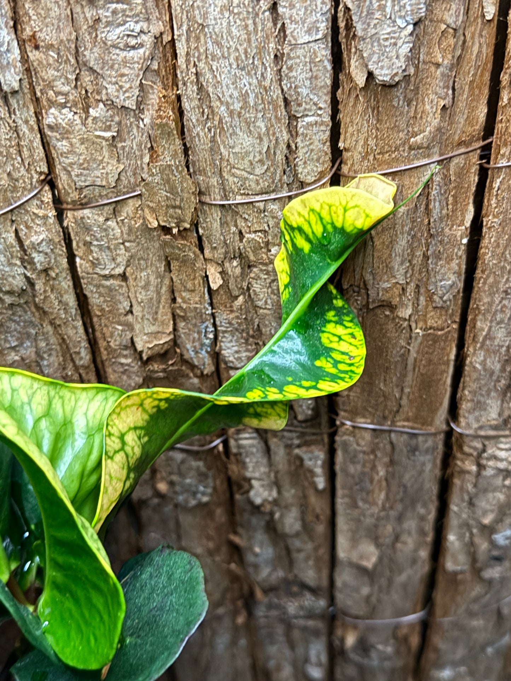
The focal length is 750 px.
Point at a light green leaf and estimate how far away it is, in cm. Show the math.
Pixel: (284, 360)
Opposite edges: (96, 529), (393, 183)
Size in pixels = sqrt((393 - 96)^2 + (529 - 183)^2) = 456 px
Physical size: about 19.0 cm
Depth = focal length * physical size / size in pixels = 750 * 19.0 / 456 = 31.2 cm
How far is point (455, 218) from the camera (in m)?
0.340
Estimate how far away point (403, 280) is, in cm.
35.3
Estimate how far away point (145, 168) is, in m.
0.335
